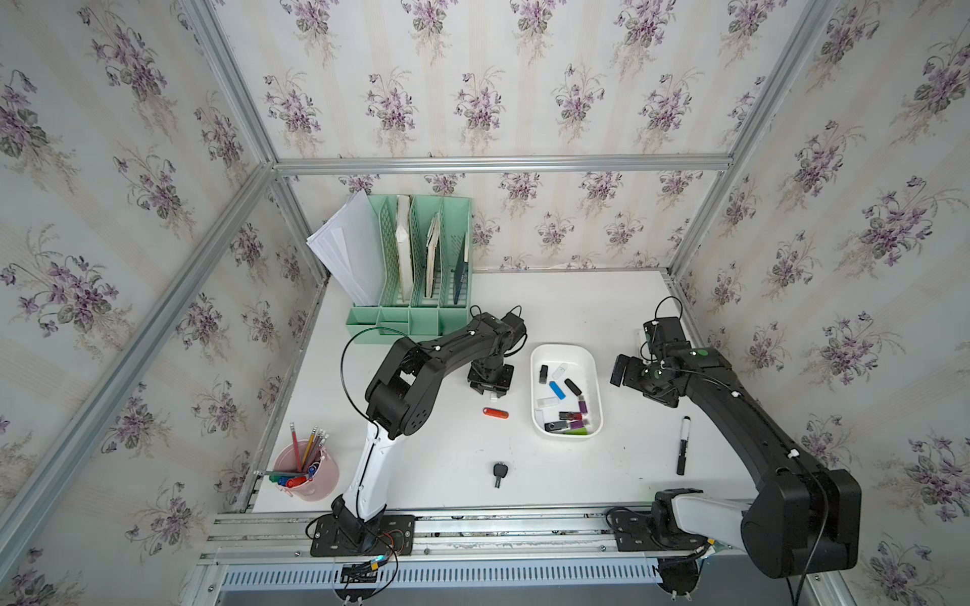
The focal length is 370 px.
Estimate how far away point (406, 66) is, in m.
0.824
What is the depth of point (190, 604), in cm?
68.6
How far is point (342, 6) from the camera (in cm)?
73.7
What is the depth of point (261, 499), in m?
0.796
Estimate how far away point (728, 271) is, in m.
1.036
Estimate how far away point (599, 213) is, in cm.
112.6
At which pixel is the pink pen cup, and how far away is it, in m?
(287, 464), 0.767 m
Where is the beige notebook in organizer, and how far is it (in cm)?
(432, 263), 104.3 cm
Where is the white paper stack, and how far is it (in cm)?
(349, 243), 96.5 cm
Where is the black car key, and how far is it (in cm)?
(499, 470), 80.3 cm
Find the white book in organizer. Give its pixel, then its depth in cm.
(402, 234), 94.0 cm
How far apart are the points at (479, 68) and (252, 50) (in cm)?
48.1
